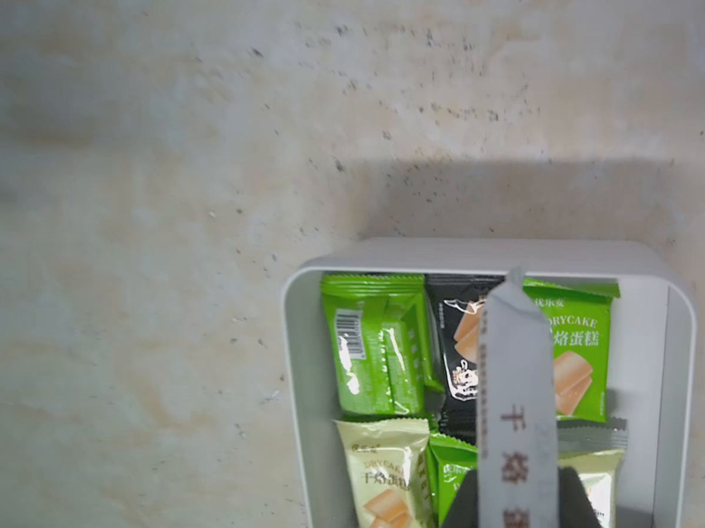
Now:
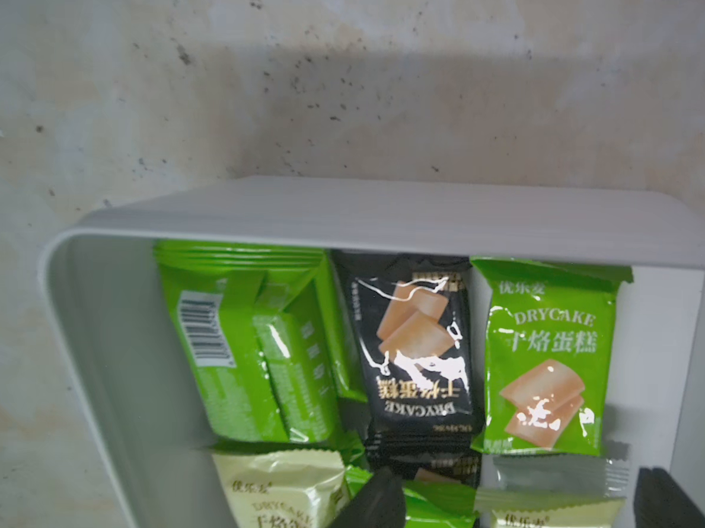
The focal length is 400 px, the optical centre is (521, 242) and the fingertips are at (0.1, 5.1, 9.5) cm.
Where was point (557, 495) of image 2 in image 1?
[576, 451]
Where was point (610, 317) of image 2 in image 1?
[607, 322]
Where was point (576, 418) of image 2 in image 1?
[587, 393]
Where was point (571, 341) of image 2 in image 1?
[582, 338]
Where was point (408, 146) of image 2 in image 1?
[474, 216]
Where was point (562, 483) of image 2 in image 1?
[580, 447]
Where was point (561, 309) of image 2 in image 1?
[575, 316]
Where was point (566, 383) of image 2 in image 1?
[580, 367]
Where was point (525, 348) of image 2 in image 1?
[552, 343]
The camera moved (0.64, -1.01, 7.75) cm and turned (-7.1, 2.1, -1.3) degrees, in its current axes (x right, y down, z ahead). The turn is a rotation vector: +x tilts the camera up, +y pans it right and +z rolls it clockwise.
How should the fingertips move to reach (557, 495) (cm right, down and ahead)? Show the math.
Match in image 1: (576, 451)
Lens distortion: small
Corrected for the turn = (576, 451) rotated by (7.1, -2.1, 1.3) degrees = (555, 392)
Parallax in y = 392 − 495 = -103 px
Pixels from centre = 392 − 242 = 150 px
Depth = (focal length × move down − pixels from centre × move ahead) / parallax = (400 × (-1.01) − 150 × 7.75) / (-103) = (-404 − 1162.5) / (-103) = -1566.5 / (-103) = 15.2 cm
Right of the camera ≈ 1.4 cm
Down from the camera ≈ 9.0 cm
Offset = (right, down, depth) − fingertips = (1.4, 9.0, 15.2) − (0.1, 5.1, 9.5) = (1.3, 3.9, 5.7) cm
Between the fingers? no
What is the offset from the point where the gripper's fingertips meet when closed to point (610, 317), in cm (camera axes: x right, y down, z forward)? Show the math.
Match in image 1: (607, 322)
Lens distortion: small, but non-square pixels can throw off triangulation
Depth ≈ 13.1 cm
Right of the camera ≈ 2.9 cm
Down from the camera ≈ 2.3 cm
Offset = (right, down, depth) − fingertips = (2.9, 2.3, 13.1) − (0.1, 5.1, 9.5) = (2.8, -2.8, 3.6) cm
Between the fingers? no
